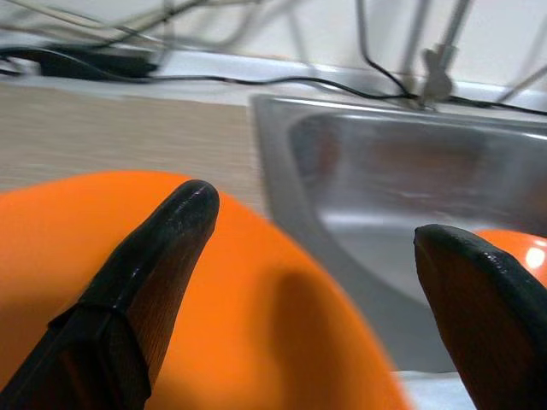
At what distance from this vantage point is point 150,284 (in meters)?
0.066

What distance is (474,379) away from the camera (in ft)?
0.242

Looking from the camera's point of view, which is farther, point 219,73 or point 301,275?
point 219,73

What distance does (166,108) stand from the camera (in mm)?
368

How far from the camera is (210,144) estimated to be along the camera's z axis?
1.000 feet

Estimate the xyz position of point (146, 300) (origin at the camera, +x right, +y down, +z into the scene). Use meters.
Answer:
(-0.024, 0.018, 0.065)

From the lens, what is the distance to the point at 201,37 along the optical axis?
1.572 feet

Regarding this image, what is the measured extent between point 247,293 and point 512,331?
8.8 cm

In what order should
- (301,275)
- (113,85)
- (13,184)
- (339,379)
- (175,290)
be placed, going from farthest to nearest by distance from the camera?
1. (113,85)
2. (13,184)
3. (301,275)
4. (339,379)
5. (175,290)

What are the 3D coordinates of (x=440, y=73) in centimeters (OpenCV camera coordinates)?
(22.0, -17.3, 45.0)

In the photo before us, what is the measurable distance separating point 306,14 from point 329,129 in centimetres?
17.4

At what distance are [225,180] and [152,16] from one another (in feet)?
1.061

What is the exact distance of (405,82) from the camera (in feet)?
1.721

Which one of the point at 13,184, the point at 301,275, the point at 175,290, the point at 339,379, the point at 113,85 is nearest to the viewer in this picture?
the point at 175,290

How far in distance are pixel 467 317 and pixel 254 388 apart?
0.064 m

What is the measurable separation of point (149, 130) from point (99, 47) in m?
0.202

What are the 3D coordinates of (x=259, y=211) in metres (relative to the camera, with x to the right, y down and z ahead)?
(-0.009, 0.004, 0.223)

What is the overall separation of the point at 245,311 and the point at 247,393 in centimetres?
2.9

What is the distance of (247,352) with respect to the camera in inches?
4.43

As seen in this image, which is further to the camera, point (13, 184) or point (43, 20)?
point (43, 20)

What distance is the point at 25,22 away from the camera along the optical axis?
1.442ft

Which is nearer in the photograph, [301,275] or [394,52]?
[301,275]

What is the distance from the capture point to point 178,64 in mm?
473
